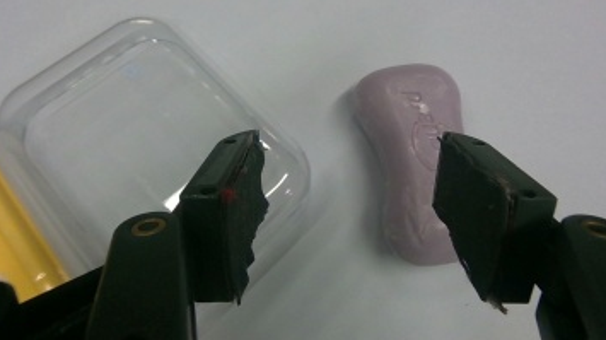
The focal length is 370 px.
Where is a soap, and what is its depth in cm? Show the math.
Pixel: (415, 168)
Edge pixels: (400, 65), (420, 264)
Size in the image = √((420 - 400)² + (264 - 65)²) = 200 px
Physical size ≈ 8.8 cm
Distance from the camera = focal length × physical size / size in the image = 370 × 8.8 / 200 = 16.3 cm
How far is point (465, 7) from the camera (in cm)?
22.4
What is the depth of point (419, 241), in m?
0.14
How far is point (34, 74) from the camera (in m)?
0.19
